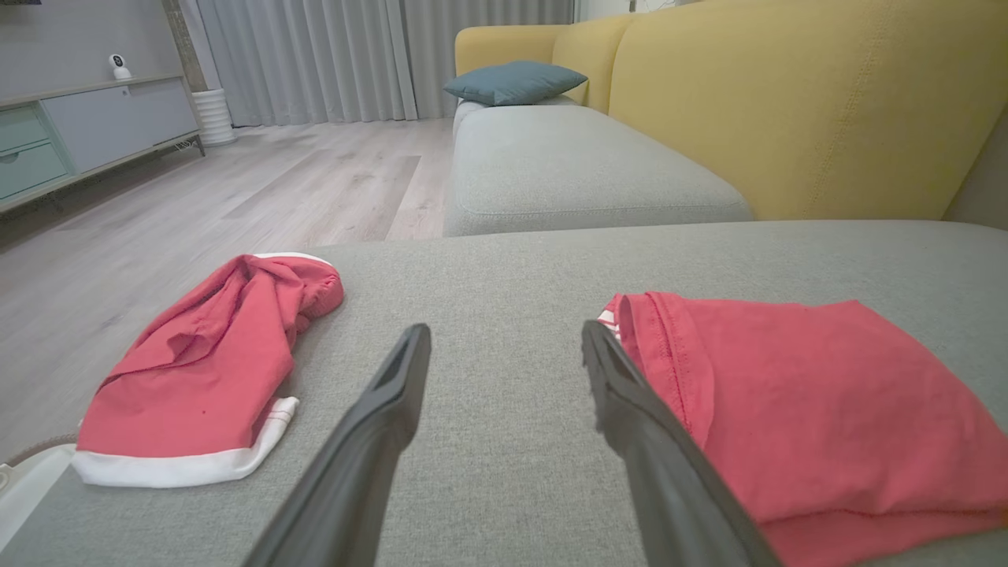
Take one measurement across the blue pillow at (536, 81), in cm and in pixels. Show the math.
Actual size ≈ 65.6 cm
Edge pixels: (444, 87), (587, 78)
Size in the image = sqrt((587 - 444)^2 + (87 - 78)^2) = 143 px
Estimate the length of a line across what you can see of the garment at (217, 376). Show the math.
Actual size ≈ 21.0 cm
Edge pixels: (131, 486), (313, 257)
Size in the image = sqrt((313 - 131)^2 + (486 - 257)^2) = 293 px
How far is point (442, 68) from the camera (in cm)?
333.4
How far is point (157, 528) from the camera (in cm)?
19.7
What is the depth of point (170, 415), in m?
0.247
